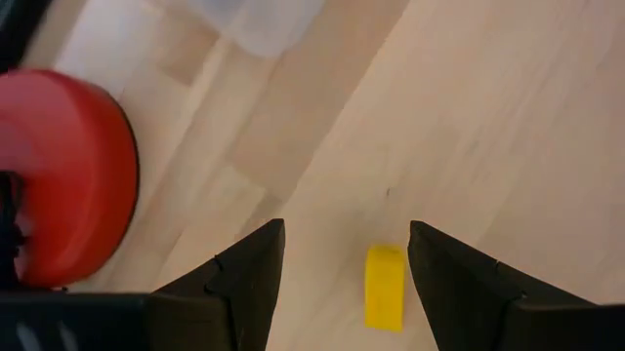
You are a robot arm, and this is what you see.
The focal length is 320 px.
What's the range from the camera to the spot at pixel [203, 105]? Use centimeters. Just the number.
19.7
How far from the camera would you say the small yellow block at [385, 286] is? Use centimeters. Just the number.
15.3
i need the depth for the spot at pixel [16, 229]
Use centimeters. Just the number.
17.6
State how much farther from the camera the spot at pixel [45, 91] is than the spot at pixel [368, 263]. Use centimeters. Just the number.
3.5
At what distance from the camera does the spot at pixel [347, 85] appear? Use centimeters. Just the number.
17.5
